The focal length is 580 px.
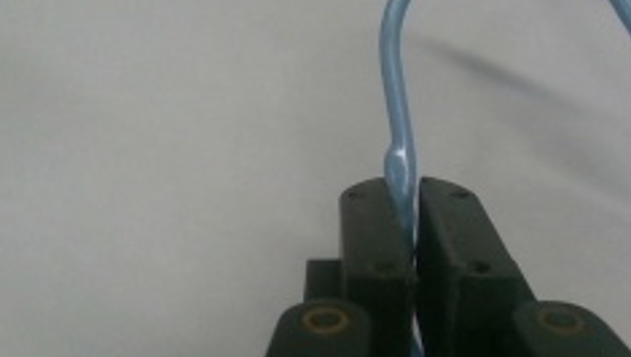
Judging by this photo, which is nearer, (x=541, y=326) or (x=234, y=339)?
(x=541, y=326)

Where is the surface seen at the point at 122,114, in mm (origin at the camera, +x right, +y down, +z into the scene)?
(-51, -17, 159)

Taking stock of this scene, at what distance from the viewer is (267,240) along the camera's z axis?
5.56 inches

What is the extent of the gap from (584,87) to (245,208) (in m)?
0.089

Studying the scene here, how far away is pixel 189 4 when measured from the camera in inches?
6.64

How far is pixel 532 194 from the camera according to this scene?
13.6 centimetres

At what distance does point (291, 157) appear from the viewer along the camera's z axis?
148 mm

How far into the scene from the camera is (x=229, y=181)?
0.486 feet

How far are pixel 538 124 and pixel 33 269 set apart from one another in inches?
5.12

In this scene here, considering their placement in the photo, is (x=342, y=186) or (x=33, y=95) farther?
(x=33, y=95)

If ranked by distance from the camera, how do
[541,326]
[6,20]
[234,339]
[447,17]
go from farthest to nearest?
[6,20], [447,17], [234,339], [541,326]

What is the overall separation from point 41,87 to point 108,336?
0.240 feet

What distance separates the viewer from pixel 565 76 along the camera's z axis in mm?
145

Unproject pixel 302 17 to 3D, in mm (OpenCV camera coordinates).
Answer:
(-3, -44, 162)

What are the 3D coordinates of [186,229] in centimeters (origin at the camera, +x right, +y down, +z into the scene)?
(-3.2, 1.3, 14.5)

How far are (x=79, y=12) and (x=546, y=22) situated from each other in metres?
0.130

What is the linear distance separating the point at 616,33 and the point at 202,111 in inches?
4.29

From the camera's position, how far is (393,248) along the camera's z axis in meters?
0.080

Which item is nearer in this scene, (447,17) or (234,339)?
(234,339)

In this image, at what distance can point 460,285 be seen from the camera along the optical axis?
7.1cm

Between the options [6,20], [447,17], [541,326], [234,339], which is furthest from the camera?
[6,20]

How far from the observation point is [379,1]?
0.160m

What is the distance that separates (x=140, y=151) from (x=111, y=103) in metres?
0.017
